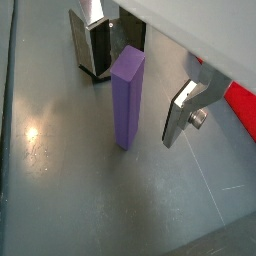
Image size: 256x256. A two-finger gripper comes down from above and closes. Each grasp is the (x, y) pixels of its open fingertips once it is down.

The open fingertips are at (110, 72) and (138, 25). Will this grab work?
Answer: No

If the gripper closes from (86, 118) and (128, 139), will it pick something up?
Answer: No

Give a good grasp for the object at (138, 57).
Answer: [[110, 82], [146, 103]]

